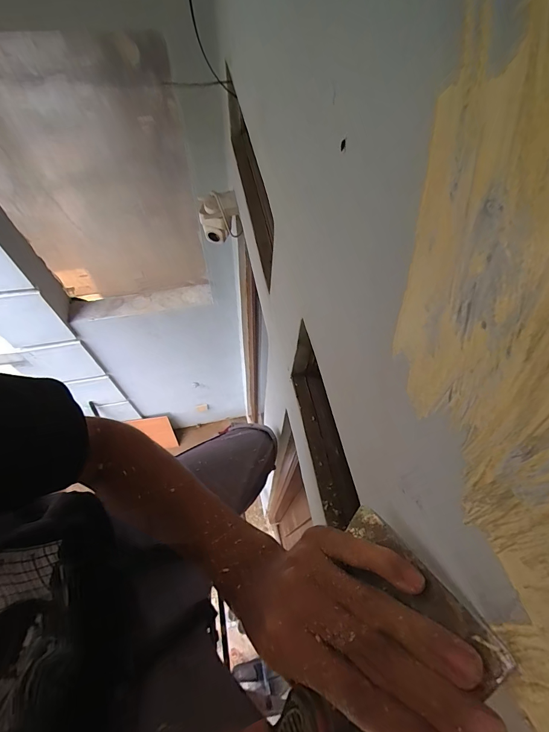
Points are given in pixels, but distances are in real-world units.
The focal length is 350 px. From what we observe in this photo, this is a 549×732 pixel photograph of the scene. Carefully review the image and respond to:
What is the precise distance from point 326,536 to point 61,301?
149.1cm

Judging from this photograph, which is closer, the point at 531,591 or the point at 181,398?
the point at 531,591

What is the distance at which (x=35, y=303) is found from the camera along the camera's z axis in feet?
4.15

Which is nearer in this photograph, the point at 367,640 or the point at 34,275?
the point at 367,640

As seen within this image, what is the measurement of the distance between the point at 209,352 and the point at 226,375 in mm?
253

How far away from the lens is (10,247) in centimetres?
113.1

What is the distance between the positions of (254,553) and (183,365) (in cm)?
171.9

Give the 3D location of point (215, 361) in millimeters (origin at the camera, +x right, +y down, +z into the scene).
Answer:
(-330, -25, 1957)

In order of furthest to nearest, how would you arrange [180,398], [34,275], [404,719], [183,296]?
[180,398]
[183,296]
[34,275]
[404,719]

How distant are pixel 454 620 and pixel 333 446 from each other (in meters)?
0.31

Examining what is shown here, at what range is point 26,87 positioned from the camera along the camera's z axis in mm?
1704

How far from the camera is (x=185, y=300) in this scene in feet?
4.96

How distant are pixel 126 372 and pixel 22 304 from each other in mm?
620

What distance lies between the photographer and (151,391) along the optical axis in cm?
196.7

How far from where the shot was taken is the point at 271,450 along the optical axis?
741 millimetres

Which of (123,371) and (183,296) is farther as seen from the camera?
(123,371)

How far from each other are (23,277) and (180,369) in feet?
2.90

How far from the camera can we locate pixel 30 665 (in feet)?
0.96

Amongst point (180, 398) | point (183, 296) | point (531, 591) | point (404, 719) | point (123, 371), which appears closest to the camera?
point (531, 591)

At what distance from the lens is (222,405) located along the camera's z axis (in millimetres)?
2407

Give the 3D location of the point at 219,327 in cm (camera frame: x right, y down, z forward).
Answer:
(-27.3, -19.2, 174.5)

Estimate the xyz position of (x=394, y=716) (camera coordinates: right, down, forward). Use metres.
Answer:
(0.049, 0.142, 0.141)

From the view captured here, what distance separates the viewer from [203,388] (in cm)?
211.3
